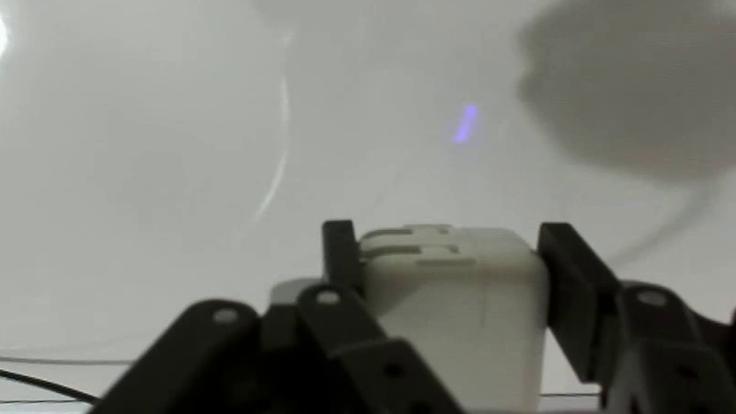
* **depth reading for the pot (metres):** pot not visible
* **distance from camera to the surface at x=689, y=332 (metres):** 0.117
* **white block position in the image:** x=463, y=320
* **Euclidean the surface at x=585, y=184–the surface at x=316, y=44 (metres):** 0.090
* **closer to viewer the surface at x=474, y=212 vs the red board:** red board not visible
